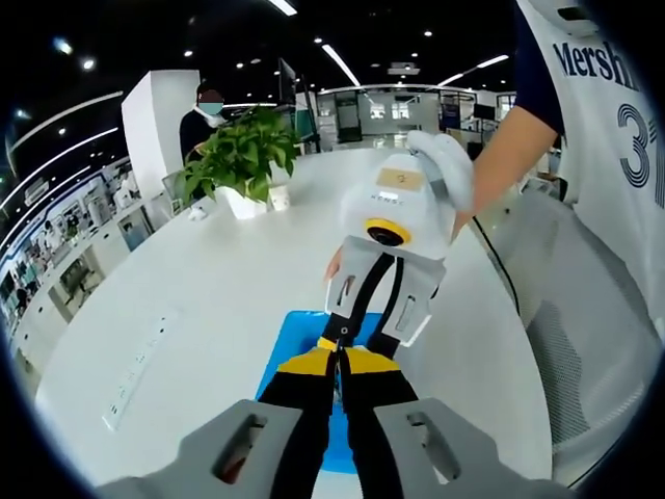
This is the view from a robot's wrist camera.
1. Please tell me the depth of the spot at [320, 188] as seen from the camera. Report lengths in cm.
Estimated at 80.4 cm.
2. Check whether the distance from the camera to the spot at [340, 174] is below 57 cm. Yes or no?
no
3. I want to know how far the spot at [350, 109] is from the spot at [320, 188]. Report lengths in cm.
About 567.7 cm apart.
